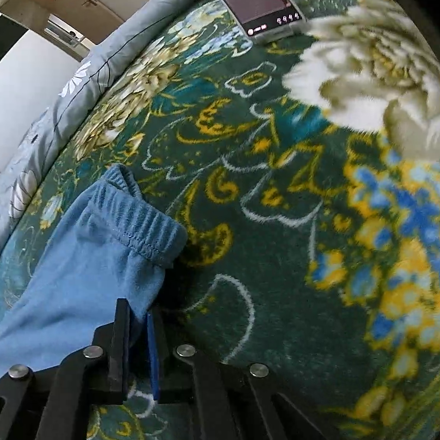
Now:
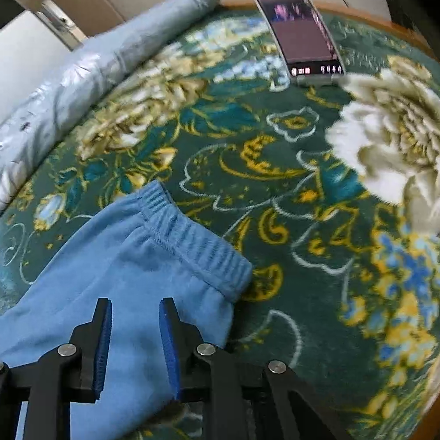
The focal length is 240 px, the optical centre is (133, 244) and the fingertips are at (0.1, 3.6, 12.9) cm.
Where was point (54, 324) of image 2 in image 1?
[39, 310]
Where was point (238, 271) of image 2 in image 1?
[161, 231]
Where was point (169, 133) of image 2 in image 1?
[141, 120]
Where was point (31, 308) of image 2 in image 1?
[29, 300]
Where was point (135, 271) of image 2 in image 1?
[90, 250]
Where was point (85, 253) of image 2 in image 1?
[65, 242]
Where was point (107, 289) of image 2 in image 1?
[73, 272]
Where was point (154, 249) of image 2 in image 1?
[97, 225]
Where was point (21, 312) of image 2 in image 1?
[22, 304]
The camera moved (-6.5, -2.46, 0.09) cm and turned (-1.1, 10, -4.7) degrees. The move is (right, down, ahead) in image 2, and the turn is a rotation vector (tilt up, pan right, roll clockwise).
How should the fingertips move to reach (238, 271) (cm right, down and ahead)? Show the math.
Match in image 1: (161, 231)
Lens distortion: too large to triangulate
Depth: about 13.8 cm
Right of the camera: about 6.5 cm
Down from the camera: about 1.7 cm
From the fingertips = (right, down, depth) - fingertips = (6.5, 1.7, 13.8) - (0.1, 3.6, 12.9) = (6.4, -1.9, 0.9) cm
If I closed now, would that point be between the fingertips? no
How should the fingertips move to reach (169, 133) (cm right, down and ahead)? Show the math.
Match in image 1: (141, 120)
Lens distortion: noticeable, but triangulation still works here
With the camera's turn undone = (141, 120) rotated by (1.1, -10, 4.7) degrees = (109, 113)
Parallax in x = 109 - 169 = -60 px
Pixels from centre = 109 - 133 = -24 px
Depth = (focal length * move right - pixels from centre * move ahead) / parallax = (240 * (-6.5) - (-24) * 0.09) / (-60) = (-1560 - (-2.16)) / (-60) = -1557.84 / (-60) = 26.0 cm
Right of the camera: about 4.2 cm
Down from the camera: about -13.1 cm
From the fingertips = (right, down, depth) - fingertips = (4.2, -13.1, 26.0) - (0.1, 3.6, 12.9) = (4.1, -16.7, 13.1) cm
If I closed now, would that point be between the fingertips? no
